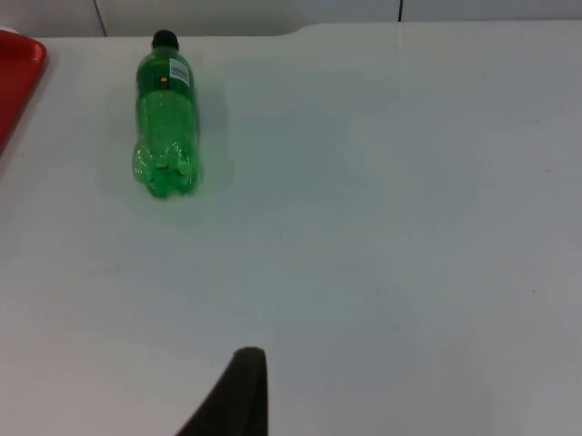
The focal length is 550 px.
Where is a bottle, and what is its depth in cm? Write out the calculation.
Pixel: (166, 161)
Edge pixels: (136, 115), (196, 112)
Apparent span = sqrt((196 - 136)^2 + (115 - 112)^2) = 60 px
True span: about 6.1 cm
Distance from the camera = focal length * true span / apparent span = 550 * 6.1 / 60 = 55.9 cm
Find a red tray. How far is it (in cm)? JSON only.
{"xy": [23, 54], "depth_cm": 69.8}
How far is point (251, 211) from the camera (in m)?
0.533
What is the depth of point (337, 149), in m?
0.584
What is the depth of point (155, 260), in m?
0.499
